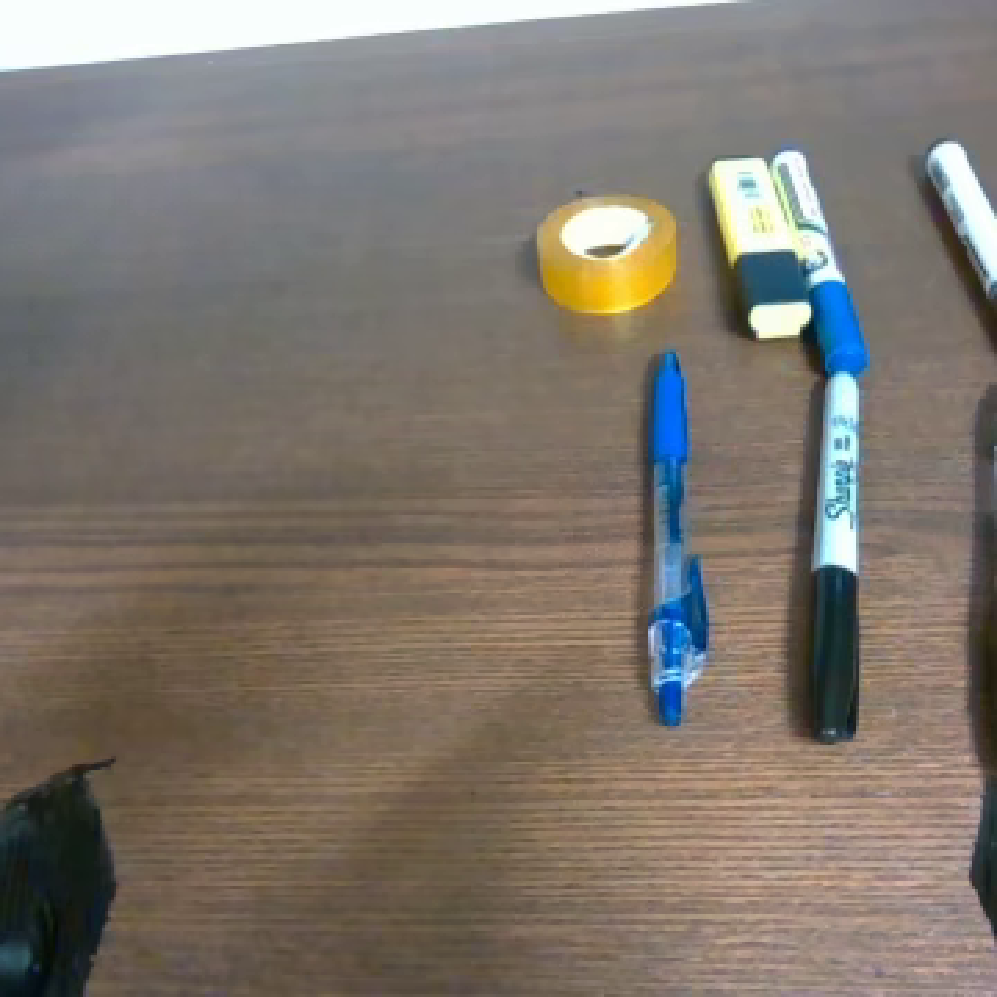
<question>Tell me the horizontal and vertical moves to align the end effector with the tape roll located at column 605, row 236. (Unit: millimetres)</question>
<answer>Right 19 millimeters, up 17 millimeters</answer>
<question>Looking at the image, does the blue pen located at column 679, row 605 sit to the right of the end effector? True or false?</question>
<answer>True</answer>
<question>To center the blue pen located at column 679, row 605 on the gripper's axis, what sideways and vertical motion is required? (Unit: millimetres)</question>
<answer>Right 34 millimeters, down 59 millimeters</answer>
